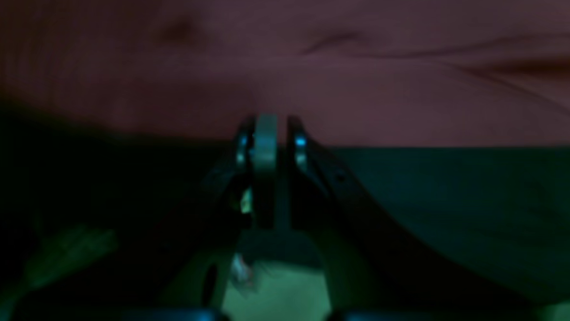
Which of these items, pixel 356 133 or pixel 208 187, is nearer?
pixel 208 187

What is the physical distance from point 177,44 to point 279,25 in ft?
0.248

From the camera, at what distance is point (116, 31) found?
7.57 inches

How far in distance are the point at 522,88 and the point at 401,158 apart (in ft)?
0.287

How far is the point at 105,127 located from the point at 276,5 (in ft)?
0.524

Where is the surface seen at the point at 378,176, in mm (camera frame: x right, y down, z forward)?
(66, 12, 189)

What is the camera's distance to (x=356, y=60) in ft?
0.591

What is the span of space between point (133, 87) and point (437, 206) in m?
0.239

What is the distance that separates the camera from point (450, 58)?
175mm

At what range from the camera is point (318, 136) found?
0.623ft

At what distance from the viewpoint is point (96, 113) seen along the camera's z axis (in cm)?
20.3

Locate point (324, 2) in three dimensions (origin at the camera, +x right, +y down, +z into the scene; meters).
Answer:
(0.026, -0.106, 0.176)

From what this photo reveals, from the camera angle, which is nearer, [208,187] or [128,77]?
[208,187]

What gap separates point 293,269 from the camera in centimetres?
20.2

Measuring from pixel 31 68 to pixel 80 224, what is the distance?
0.132 metres

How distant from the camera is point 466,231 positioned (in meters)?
0.188

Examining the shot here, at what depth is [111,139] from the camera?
0.204 m

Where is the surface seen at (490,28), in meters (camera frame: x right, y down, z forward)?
(0.132, -0.085, 0.171)

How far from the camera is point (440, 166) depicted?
0.606ft

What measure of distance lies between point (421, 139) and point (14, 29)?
0.322 meters
